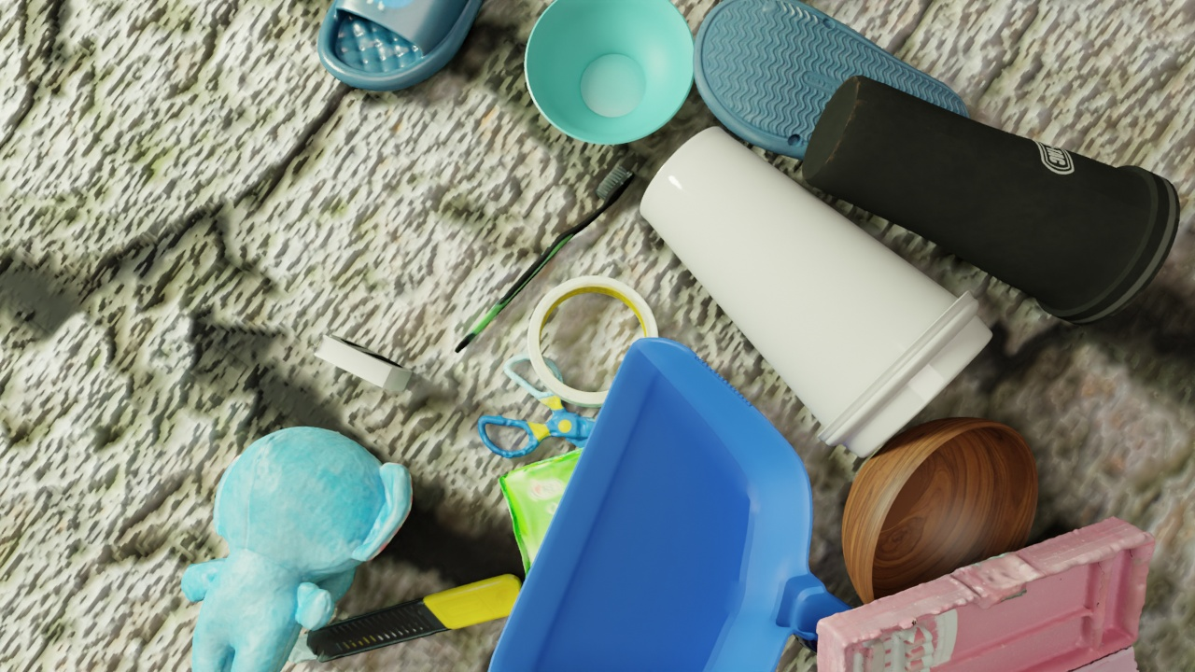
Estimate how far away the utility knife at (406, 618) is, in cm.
61.5
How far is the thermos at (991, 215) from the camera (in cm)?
55.0
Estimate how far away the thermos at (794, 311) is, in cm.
57.1
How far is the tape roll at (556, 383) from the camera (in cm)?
61.8
